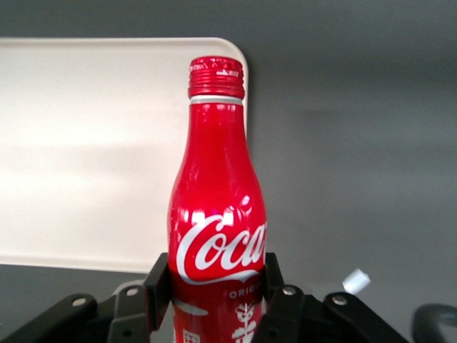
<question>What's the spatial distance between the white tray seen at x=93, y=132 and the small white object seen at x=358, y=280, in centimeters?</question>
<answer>34.9 cm.</answer>
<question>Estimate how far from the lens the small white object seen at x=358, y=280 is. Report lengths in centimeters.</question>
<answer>32.0 cm.</answer>
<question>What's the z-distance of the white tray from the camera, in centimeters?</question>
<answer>31.0 cm.</answer>
